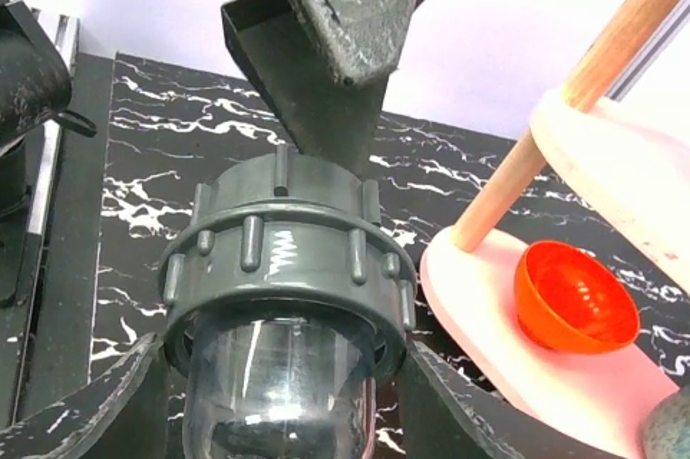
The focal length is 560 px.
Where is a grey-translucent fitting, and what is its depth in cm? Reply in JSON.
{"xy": [283, 235], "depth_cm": 12.3}
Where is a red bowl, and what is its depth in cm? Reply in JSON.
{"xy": [573, 306], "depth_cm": 49.4}
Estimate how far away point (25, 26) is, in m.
0.34
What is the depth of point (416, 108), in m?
0.78
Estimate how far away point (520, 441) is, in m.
0.08
